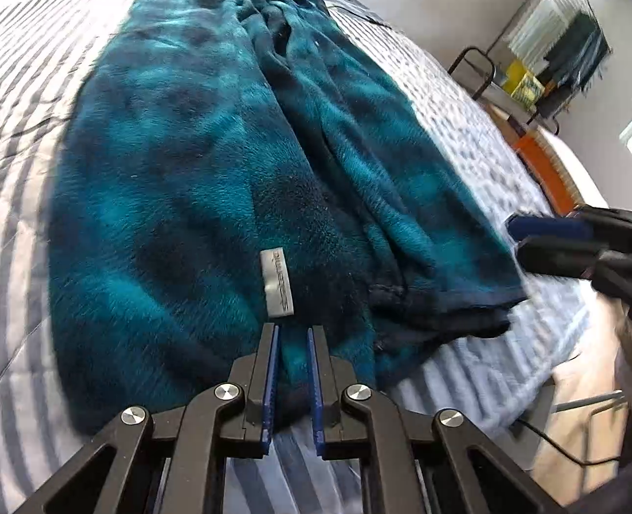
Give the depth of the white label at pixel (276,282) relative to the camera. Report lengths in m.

0.138 metres

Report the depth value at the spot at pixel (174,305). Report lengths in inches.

4.5 inches

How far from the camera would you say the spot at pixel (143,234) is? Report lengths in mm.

118 millimetres

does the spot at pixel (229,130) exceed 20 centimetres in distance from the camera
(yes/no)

no

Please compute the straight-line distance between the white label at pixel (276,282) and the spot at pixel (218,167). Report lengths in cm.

6.7 centimetres

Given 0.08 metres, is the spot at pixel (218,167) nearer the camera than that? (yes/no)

no

